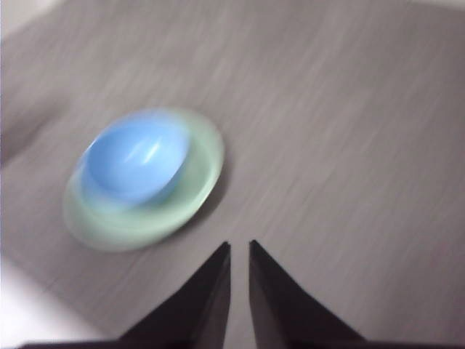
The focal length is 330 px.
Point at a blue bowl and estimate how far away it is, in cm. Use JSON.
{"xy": [131, 163], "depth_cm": 46.8}
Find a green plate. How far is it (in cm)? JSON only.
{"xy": [104, 229], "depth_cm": 42.7}
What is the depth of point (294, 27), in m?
0.65
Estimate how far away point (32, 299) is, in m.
0.38
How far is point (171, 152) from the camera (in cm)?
46.4
